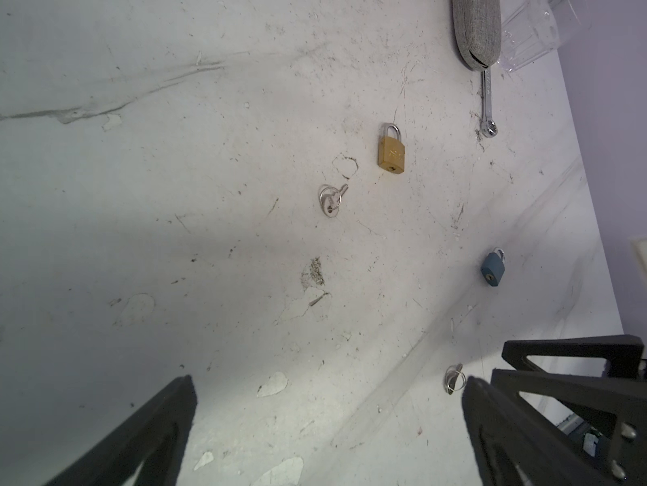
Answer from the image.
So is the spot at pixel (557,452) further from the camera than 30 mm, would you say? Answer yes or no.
yes

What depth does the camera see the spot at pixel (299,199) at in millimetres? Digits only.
195

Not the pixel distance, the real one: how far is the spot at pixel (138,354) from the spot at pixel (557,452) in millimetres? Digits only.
164

